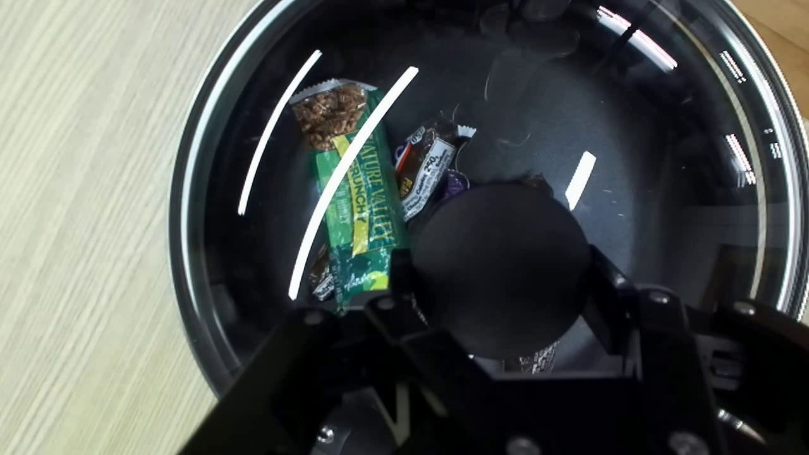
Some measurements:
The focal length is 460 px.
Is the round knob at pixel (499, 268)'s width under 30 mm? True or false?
False.
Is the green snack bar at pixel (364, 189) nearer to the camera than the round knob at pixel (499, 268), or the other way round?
The round knob.
